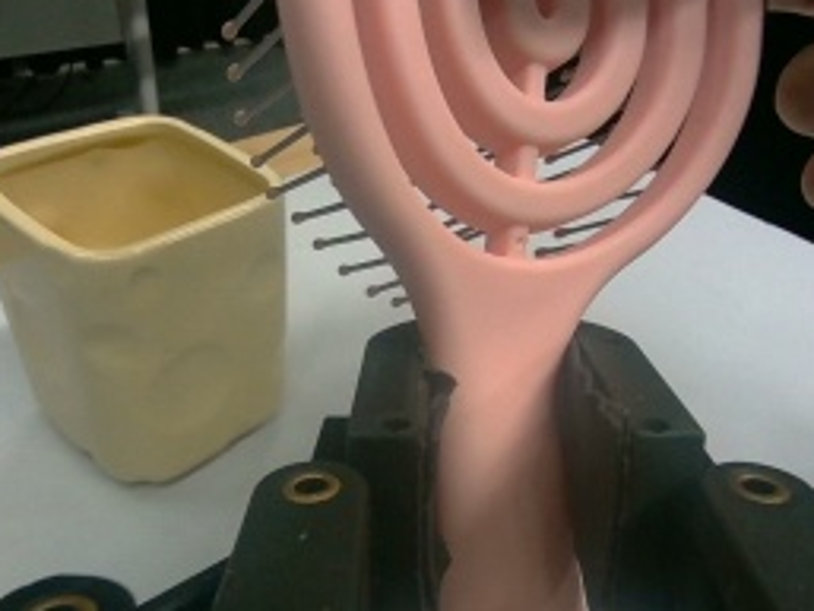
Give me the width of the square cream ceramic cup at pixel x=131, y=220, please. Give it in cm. The square cream ceramic cup at pixel x=131, y=220 has a width of 10.1 cm.
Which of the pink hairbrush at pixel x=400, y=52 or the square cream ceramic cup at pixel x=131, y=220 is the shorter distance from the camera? The nearer to the camera, of the pink hairbrush at pixel x=400, y=52 and the square cream ceramic cup at pixel x=131, y=220, is the pink hairbrush.
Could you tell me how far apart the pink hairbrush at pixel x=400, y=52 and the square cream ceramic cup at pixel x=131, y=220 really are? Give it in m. Going straight from the pink hairbrush at pixel x=400, y=52 to the square cream ceramic cup at pixel x=131, y=220 covers 0.233 m.
